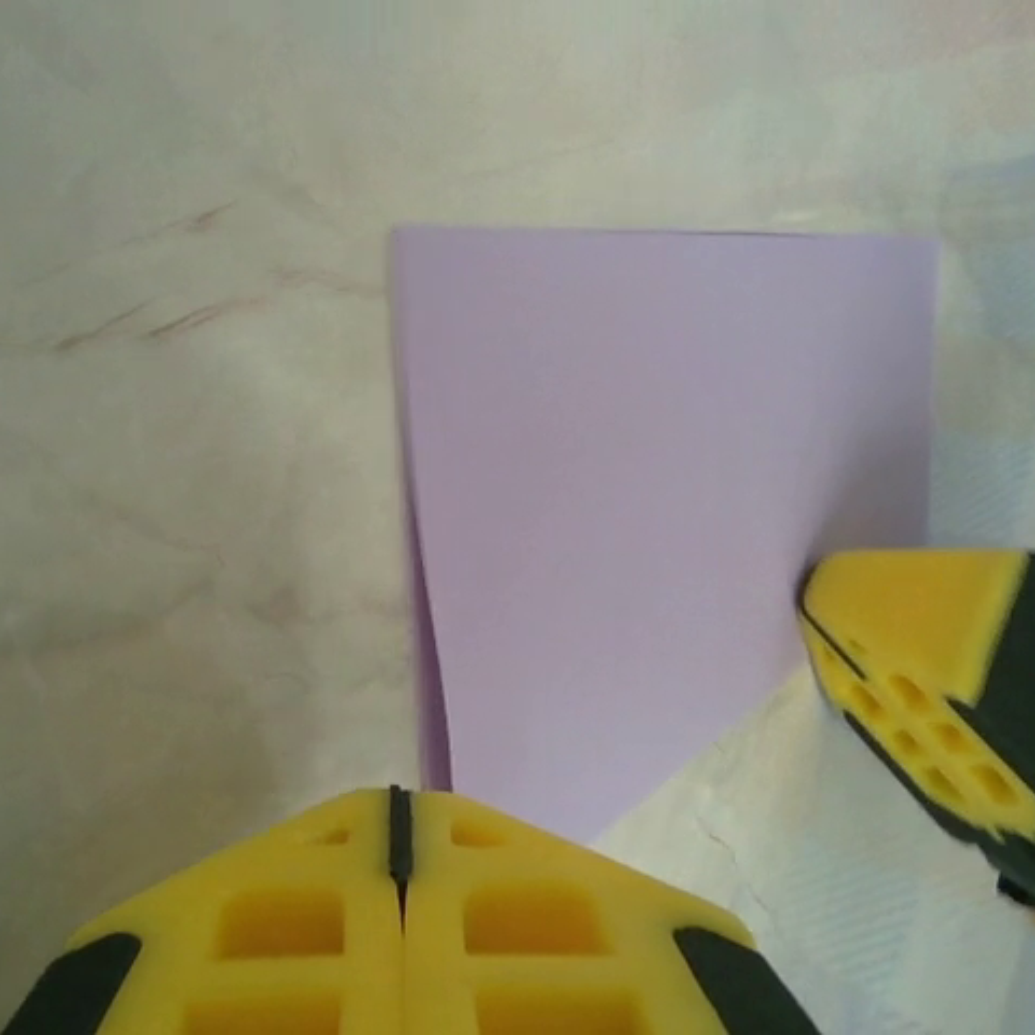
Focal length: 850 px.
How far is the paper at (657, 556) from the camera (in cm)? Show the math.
Actual span ≈ 10.0 cm
Opposite edges: (652, 789), (664, 233)
Span in the image = √((664 − 652)² + (789 − 233)²) = 556 px
Depth = focal length × actual span ÷ span in the image = 850 × 10.0 ÷ 556 = 15.3 cm
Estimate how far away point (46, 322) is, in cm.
7.4
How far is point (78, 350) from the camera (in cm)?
7.6
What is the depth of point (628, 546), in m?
0.142
